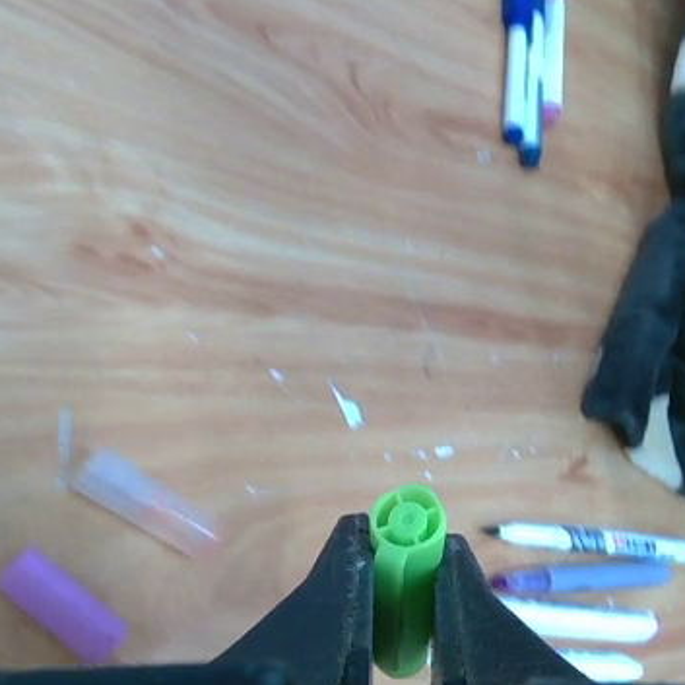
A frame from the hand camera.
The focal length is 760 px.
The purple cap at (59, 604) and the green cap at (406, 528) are 10.3 cm apart.
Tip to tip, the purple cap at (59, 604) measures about 3.2 cm.
